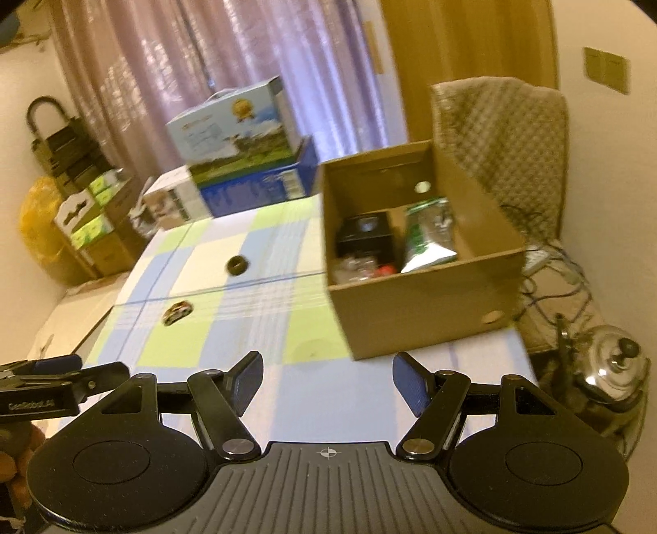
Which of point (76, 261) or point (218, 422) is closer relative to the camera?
point (218, 422)

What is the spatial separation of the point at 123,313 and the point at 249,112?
0.530m

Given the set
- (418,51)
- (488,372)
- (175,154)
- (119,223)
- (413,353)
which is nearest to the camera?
(488,372)

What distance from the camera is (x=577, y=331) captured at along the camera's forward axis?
0.593 m

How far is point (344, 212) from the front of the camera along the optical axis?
603 mm

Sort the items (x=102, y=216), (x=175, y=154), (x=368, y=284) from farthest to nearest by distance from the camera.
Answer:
(x=175, y=154) → (x=102, y=216) → (x=368, y=284)

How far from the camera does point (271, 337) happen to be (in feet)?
1.459

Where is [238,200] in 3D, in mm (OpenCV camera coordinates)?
(-224, -209, 731)

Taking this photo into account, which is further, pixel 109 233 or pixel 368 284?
pixel 109 233

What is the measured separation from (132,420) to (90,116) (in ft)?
7.773

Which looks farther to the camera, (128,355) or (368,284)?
(128,355)

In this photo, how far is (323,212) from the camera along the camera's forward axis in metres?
0.405

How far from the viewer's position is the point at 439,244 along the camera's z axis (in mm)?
424

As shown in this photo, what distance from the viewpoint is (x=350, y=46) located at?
3.811 ft

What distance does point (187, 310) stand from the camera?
534 mm

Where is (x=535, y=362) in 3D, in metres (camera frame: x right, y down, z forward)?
(0.519, 0.197, 0.625)

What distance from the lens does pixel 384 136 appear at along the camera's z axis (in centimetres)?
150.9

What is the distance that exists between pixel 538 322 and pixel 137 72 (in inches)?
86.29

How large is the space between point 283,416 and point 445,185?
0.457 meters

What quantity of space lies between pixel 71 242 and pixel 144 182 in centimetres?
72.0

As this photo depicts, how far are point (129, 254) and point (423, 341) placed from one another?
4.591ft

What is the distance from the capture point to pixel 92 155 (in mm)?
1531

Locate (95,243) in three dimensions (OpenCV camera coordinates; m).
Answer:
(-1.123, -0.194, 1.169)
